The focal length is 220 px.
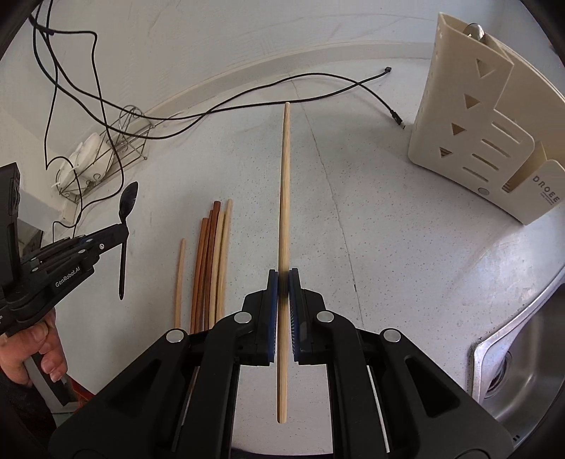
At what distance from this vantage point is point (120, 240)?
6.79 inches

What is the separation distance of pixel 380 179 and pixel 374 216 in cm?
4.5

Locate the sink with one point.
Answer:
(523, 371)

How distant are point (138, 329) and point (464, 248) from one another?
0.416 metres

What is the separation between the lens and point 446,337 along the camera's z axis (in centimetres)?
14.6

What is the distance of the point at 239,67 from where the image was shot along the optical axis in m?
0.313

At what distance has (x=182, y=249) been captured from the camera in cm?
24.8

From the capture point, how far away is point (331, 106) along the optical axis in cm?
27.3

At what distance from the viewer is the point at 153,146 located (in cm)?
34.9

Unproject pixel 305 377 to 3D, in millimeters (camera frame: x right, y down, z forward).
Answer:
(23, 148, 169)

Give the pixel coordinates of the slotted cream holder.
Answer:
(477, 141)

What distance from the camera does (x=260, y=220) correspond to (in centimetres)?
23.7

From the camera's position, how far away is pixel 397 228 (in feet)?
0.648

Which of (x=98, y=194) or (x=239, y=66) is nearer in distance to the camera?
(x=239, y=66)

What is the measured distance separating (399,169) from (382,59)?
273 millimetres

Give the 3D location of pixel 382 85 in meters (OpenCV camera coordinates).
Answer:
(0.163, -0.221, 0.270)

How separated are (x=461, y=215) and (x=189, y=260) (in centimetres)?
32.3

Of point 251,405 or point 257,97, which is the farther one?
point 257,97
